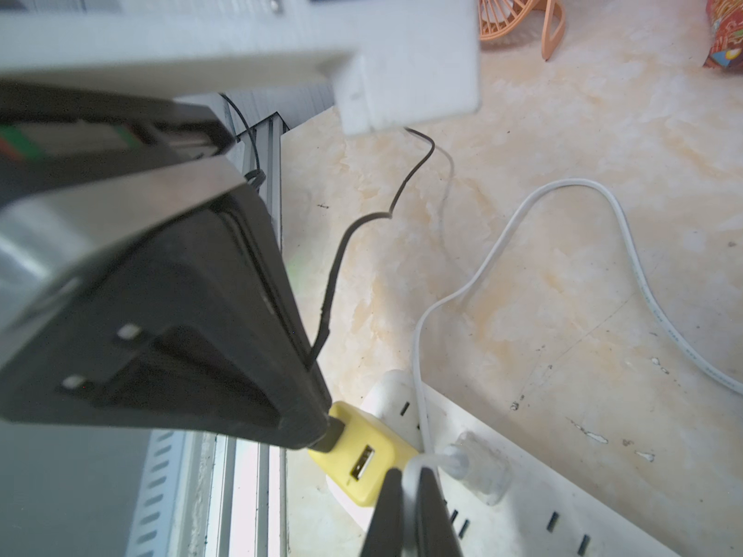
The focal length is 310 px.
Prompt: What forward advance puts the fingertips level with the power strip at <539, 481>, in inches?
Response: 1.3

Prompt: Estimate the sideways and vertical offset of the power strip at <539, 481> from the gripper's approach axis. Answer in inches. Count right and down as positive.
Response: +2.4, +2.1

